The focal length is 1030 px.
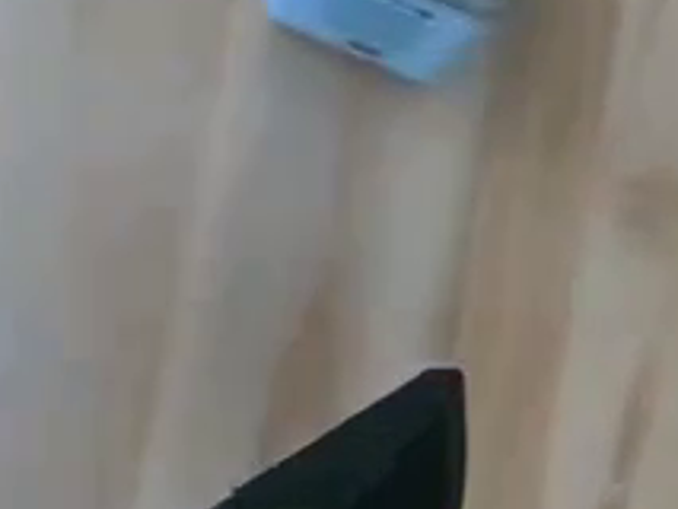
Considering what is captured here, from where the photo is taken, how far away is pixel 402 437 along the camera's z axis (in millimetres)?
86

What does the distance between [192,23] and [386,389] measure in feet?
0.30

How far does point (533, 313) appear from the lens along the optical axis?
0.800 feet

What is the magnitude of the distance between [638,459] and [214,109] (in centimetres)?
12.9

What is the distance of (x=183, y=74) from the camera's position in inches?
9.41

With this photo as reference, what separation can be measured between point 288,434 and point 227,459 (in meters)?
0.01

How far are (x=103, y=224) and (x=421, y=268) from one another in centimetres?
6.9

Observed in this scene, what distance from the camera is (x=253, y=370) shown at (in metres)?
0.24

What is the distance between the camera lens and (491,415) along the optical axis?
9.58 inches

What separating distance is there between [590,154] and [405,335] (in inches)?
2.45

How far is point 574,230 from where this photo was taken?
0.24m

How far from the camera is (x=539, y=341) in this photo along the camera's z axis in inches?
9.61

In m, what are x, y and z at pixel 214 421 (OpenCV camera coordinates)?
(-0.025, 0.037, 0.240)

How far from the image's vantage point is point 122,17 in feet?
0.78

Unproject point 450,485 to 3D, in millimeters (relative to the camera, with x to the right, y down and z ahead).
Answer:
(11, 22, 98)

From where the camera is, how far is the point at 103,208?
23.8cm

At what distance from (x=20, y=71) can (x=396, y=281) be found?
91mm

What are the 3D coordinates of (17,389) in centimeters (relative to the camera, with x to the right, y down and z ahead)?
(-6.5, 2.8, 23.7)
